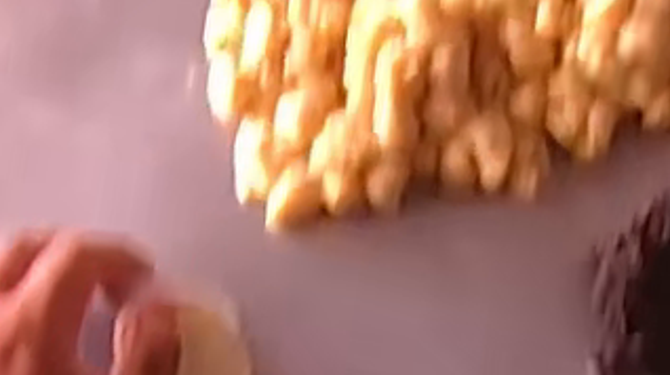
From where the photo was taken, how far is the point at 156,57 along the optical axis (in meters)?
0.601

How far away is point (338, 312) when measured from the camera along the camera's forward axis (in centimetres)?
54.1

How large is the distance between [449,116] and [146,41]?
0.158 metres

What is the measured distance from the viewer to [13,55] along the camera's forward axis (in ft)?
1.986

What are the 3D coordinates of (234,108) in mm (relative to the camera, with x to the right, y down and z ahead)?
(-44, -35, 570)

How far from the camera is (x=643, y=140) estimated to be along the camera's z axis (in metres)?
0.559

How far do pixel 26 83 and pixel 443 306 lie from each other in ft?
0.727

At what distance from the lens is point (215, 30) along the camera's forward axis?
1.926ft

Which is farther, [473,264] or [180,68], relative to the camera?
[180,68]

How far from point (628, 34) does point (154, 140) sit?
0.218 metres

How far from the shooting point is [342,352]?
534mm

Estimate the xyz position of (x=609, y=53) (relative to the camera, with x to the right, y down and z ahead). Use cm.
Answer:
(12.0, -5.9, 54.4)

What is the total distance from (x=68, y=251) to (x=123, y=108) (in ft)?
0.388

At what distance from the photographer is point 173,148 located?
57.7cm

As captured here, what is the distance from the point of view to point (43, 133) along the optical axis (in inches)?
23.04

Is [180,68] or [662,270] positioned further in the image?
[180,68]

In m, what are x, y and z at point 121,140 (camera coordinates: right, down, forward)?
(-0.096, -0.022, 0.581)

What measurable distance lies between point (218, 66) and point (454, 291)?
0.493 ft

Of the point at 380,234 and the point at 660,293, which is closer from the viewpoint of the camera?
the point at 660,293

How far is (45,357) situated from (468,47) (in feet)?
0.726

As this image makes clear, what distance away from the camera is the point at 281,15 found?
0.572 m
